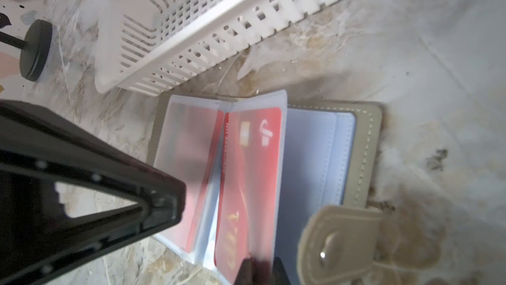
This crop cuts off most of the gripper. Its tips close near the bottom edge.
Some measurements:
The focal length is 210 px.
### Work out how far left or right the red VIP credit card at (248, 207) is from the claw. Answer in mm. No need to be exact. Tell me briefly.
Maybe 7 mm left.

### Work out how far left or right the white perforated basket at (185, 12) is from the claw. Answer in mm. No need to be exact. Tell me briefly.
Maybe 67 mm left.

